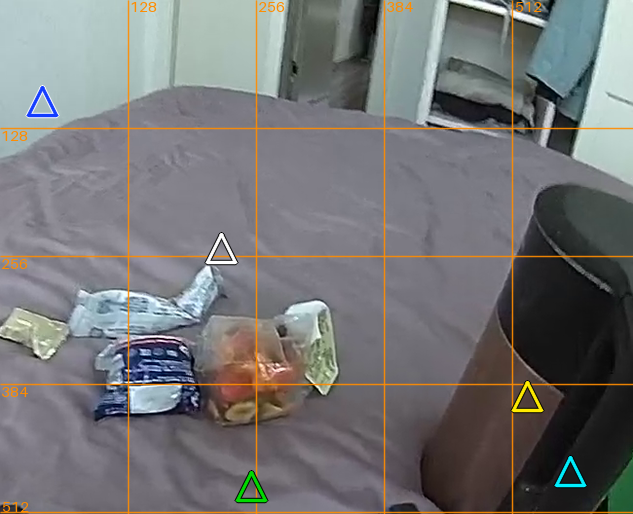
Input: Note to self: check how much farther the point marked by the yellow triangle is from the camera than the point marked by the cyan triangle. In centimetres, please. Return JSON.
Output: {"answer_cm": 6.3}
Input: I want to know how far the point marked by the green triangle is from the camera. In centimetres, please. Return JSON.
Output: {"answer_cm": 36.4}
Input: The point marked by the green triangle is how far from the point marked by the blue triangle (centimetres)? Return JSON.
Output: {"answer_cm": 171.1}
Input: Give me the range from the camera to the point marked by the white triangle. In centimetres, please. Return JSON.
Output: {"answer_cm": 63.2}
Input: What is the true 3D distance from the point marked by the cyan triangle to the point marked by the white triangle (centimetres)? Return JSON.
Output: {"answer_cm": 44.6}
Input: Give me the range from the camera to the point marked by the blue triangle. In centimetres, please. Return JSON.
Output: {"answer_cm": 172.2}
